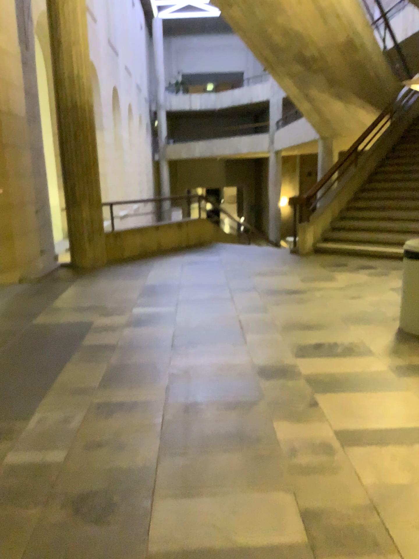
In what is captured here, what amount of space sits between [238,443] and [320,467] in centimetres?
43

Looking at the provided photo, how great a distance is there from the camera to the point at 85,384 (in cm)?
310

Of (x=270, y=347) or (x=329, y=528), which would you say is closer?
(x=329, y=528)

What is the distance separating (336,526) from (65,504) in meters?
1.11

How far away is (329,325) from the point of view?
4172mm

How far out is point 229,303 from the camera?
489 cm

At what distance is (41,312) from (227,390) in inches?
101

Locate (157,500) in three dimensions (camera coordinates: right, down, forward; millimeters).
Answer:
(-219, 964, 1975)

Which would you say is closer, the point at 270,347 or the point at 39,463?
the point at 39,463

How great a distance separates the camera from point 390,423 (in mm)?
2512

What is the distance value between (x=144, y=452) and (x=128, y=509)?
0.40 metres

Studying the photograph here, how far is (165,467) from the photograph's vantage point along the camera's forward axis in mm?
2191

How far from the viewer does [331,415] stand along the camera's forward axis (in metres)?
2.62

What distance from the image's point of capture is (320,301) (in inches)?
194

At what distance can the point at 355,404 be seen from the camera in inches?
108

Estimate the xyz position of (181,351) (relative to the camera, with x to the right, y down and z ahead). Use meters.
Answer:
(-0.22, 0.61, 3.63)

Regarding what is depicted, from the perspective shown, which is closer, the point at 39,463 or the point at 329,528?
the point at 329,528

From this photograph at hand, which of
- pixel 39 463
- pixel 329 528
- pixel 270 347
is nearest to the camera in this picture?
pixel 329 528

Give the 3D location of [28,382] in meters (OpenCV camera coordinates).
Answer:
(-1.23, 0.74, 3.16)

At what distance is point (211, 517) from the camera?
6.11ft

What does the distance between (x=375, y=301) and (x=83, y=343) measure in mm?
2979

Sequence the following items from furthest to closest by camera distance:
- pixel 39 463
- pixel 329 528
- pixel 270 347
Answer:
pixel 270 347 > pixel 39 463 > pixel 329 528

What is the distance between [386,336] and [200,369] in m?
1.63
